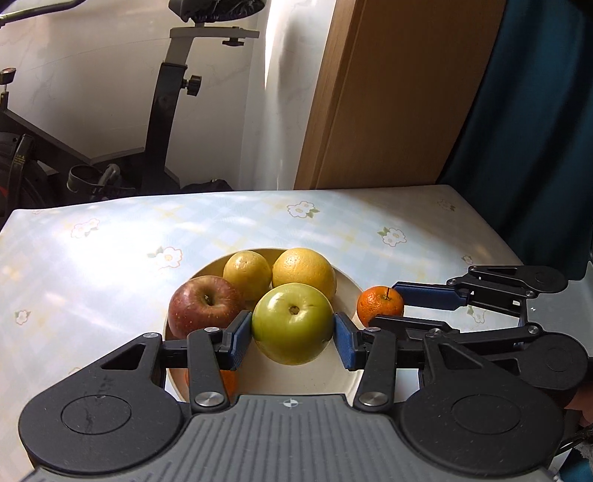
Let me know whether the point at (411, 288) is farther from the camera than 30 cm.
No
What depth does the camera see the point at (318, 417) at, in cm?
Around 5.3 cm
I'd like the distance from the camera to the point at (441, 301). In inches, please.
Around 7.2 in
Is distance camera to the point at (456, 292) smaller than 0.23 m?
Yes
